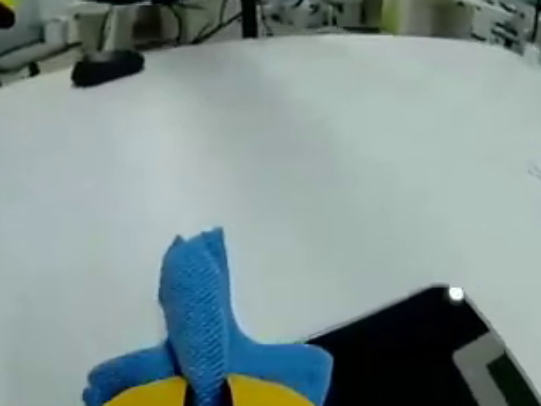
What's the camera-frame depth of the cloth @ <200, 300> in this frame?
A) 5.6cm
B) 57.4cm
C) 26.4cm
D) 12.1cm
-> D
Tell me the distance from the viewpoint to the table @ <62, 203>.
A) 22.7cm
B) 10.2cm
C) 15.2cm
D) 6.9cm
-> A
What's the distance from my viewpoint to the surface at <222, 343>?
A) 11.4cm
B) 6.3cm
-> A
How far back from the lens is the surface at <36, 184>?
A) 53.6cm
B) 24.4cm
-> B
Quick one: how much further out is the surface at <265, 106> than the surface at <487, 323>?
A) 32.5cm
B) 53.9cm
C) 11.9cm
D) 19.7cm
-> D
